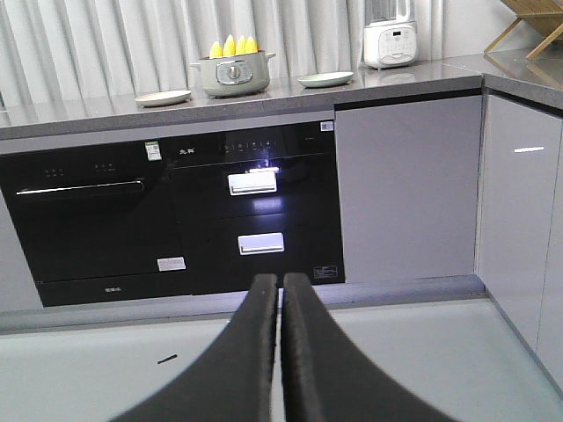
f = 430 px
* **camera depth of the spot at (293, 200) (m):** 1.52
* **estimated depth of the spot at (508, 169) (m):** 1.24
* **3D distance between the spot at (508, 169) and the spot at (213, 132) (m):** 0.89
